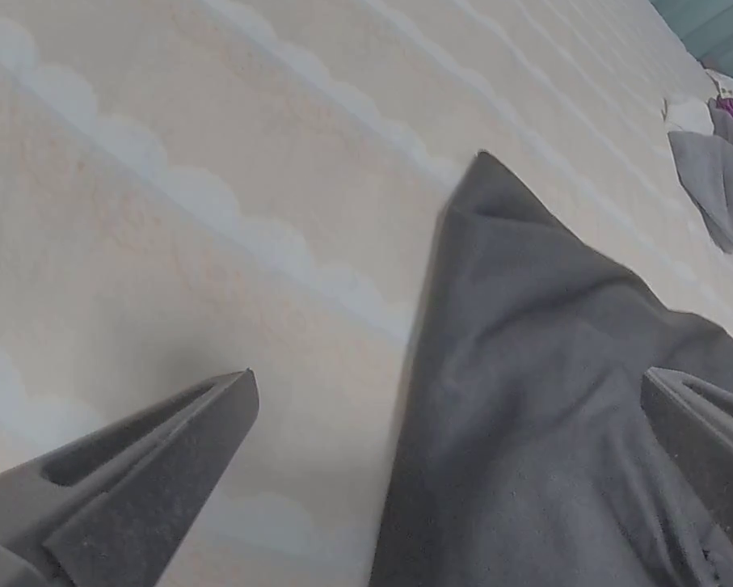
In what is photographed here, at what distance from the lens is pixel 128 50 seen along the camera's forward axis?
125 millimetres

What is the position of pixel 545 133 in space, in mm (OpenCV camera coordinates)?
(117, -103, 246)

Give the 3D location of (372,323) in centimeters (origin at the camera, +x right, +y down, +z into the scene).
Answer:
(0.2, 1.0, 15.2)

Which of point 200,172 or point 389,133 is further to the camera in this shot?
point 389,133

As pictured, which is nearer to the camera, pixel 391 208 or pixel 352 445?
pixel 352 445

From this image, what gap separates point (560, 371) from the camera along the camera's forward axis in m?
0.172

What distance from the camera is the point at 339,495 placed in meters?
0.131

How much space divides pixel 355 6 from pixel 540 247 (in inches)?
6.13

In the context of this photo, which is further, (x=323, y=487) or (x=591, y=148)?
(x=591, y=148)

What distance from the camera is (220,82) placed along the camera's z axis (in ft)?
0.463

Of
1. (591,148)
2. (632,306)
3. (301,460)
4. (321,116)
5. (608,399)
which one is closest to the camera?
(301,460)

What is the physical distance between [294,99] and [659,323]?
0.238 m

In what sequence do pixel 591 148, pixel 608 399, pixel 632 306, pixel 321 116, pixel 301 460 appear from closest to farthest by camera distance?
pixel 301 460 < pixel 321 116 < pixel 608 399 < pixel 632 306 < pixel 591 148

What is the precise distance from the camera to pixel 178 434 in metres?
0.079

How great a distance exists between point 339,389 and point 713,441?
4.13 inches

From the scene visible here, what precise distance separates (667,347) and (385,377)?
18.5 cm

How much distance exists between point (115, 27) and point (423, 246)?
14.5 centimetres

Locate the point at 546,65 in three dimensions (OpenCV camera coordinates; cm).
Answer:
(14.1, -17.7, 27.8)

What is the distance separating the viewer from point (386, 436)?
5.64 inches

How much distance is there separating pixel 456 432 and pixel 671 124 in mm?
506

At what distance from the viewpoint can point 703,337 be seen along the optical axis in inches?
9.89

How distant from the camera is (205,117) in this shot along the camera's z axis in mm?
136

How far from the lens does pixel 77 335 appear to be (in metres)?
0.106
